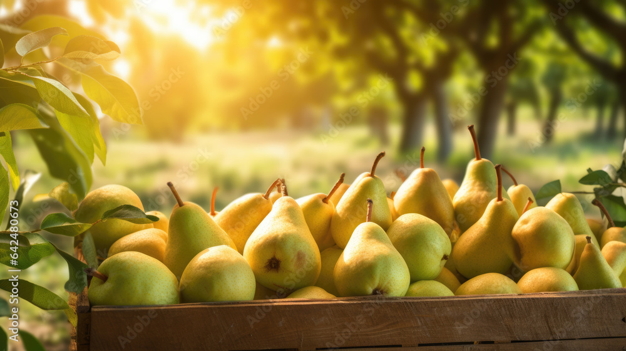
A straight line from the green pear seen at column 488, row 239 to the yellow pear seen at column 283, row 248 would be 21.9 cm long.
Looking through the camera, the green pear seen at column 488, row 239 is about 61.1 cm away.
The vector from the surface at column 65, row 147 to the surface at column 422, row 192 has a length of 40.1 cm.
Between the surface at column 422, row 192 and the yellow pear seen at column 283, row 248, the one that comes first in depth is the yellow pear seen at column 283, row 248.
